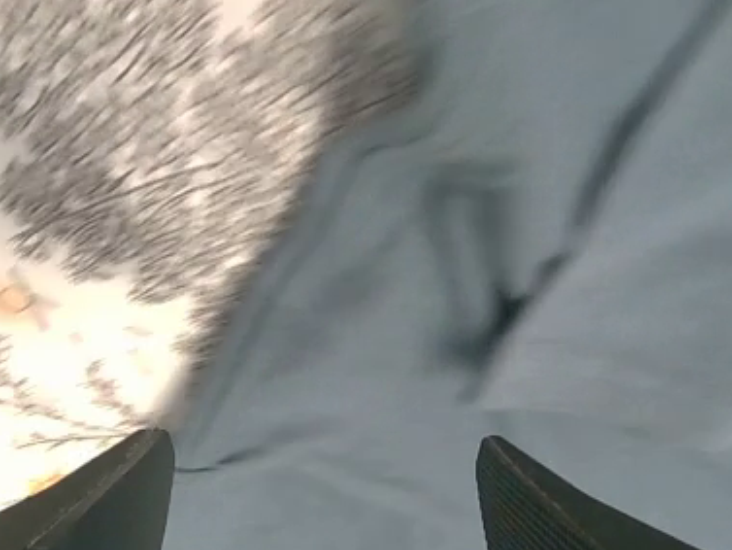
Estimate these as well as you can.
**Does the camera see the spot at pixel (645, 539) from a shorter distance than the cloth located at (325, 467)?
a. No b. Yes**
b

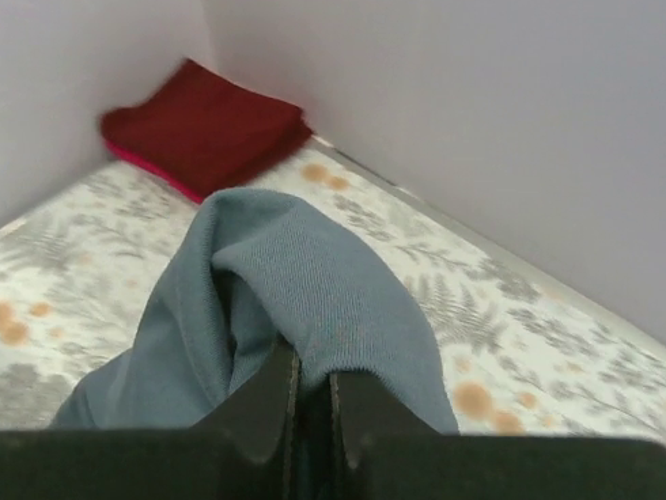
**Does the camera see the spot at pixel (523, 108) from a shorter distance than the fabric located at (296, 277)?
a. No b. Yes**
a

